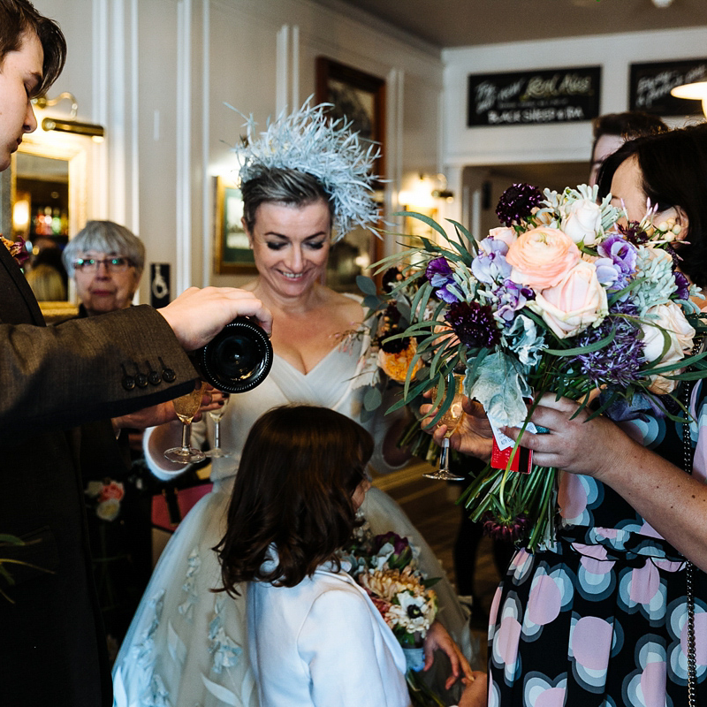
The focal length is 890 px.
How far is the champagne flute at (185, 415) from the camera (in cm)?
181.4
